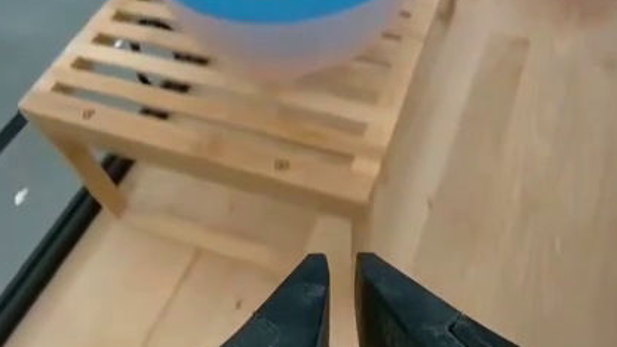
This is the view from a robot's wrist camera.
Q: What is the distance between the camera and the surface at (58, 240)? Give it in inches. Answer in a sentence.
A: From the look of it, the surface at (58, 240) is 17.3 inches from the camera.
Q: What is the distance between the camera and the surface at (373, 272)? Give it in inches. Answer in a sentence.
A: From the look of it, the surface at (373, 272) is 3.7 inches from the camera.
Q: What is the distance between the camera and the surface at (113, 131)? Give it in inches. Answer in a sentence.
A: From the look of it, the surface at (113, 131) is 12.2 inches from the camera.
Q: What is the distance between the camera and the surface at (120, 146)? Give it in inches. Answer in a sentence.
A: From the look of it, the surface at (120, 146) is 12.5 inches from the camera.
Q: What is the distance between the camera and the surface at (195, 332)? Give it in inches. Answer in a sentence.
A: From the look of it, the surface at (195, 332) is 15.7 inches from the camera.
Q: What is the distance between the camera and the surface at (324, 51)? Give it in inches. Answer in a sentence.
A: From the look of it, the surface at (324, 51) is 10.9 inches from the camera.
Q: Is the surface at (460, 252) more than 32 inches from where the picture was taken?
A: no
